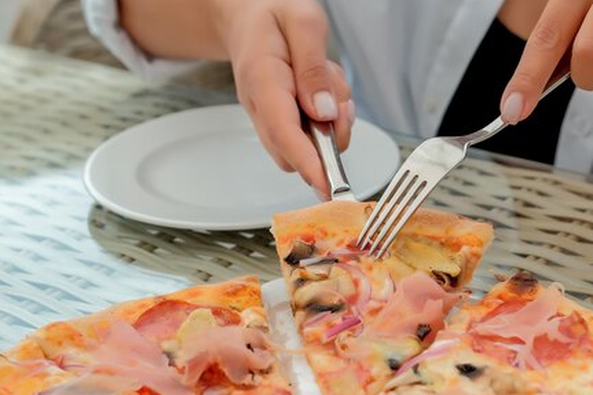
Which one is closer to the lens, the white plate at column 216, row 172 or the silver fork at column 421, row 182, in this image?
Answer: Pretty sure it's the silver fork.
how long is the white plate at column 216, row 172
Answer: 19.1cm end to end.
Please estimate the real-world length of the pizza crust at column 361, row 212, taking its longest visible dimension.
Answer: Roughly 11.1cm at its longest.
Judging from the image, how far is the white plate at column 216, row 172 from the silver fork at column 421, row 182?
Answer: I'd say 20.7cm.
